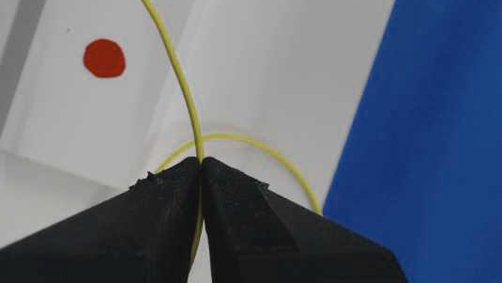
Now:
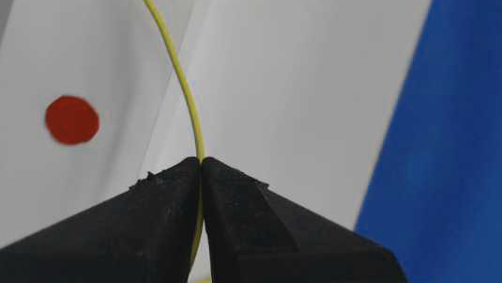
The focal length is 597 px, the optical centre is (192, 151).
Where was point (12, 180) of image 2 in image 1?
out of view
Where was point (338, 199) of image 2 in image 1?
[365, 12]
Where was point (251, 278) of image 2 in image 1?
on the gripper
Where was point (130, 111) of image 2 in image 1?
out of view
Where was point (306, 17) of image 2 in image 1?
out of view
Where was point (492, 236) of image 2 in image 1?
[494, 58]
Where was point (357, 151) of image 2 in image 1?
out of view
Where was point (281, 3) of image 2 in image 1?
out of view
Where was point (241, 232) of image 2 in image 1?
on the gripper
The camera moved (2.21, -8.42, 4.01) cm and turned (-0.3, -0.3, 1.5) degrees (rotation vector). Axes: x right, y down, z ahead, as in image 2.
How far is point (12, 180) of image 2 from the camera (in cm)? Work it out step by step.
Match in image 1: out of view, so can't triangulate
Depth by eye ~ 19.1 cm
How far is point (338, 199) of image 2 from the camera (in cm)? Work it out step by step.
Match in image 1: (365, 12)
Lens distortion: small
Without the rotation = (365, 12) rotated by (0.3, 0.3, -1.5) degrees = (365, 4)
Shift in y = 4 - 199 = -195 px
Pixels from centre = 4 - 151 = -147 px
Depth = (focal length * move down - pixels from centre * move ahead) / shift = (597 * (-8.42) - (-147) * 4.01) / (-195) = (-5026.74 - (-589.47)) / (-195) = -4437.27 / (-195) = 22.8 cm
